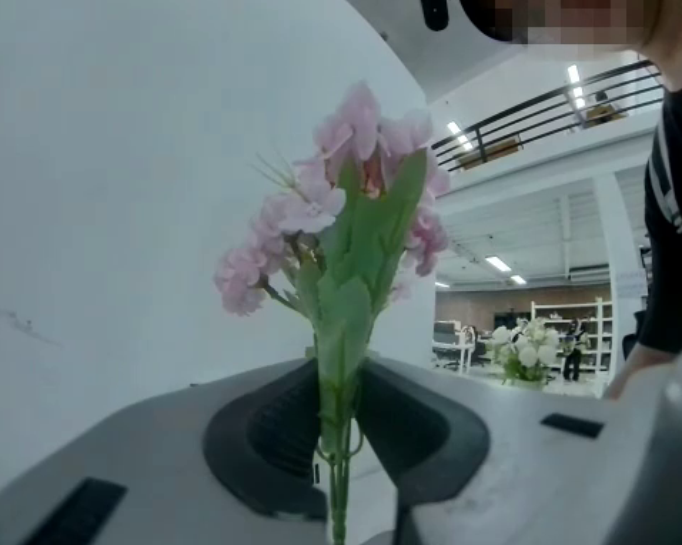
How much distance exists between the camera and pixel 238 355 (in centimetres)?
26.5

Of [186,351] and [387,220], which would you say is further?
[186,351]

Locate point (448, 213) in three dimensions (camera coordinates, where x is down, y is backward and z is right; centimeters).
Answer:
(-74.9, -254.4, 140.4)

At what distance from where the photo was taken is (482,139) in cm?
238.2

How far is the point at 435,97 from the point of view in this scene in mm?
3108

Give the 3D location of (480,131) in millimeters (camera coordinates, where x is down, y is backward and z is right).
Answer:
(-2024, -2437, 2078)

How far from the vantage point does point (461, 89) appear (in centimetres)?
279.7

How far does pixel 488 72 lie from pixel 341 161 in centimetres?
470.9

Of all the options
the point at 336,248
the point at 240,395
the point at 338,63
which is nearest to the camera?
the point at 240,395

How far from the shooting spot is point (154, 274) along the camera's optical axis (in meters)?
0.207

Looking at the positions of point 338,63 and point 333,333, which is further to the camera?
point 338,63

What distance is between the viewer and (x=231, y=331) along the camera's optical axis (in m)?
0.262

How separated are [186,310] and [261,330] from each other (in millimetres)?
104

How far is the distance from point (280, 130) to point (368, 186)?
332mm

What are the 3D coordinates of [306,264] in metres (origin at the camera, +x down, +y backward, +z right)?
(-0.003, -0.095, -0.016)

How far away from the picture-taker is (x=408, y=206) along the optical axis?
87mm

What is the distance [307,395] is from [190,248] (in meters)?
0.243

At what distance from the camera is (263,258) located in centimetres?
9.7

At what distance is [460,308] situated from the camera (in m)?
6.063

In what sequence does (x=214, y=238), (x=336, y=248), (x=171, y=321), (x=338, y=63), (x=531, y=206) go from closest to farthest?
(x=336, y=248) < (x=171, y=321) < (x=214, y=238) < (x=338, y=63) < (x=531, y=206)

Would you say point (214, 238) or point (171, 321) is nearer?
point (171, 321)

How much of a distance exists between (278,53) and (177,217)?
1.363 feet

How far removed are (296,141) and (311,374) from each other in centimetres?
37.7
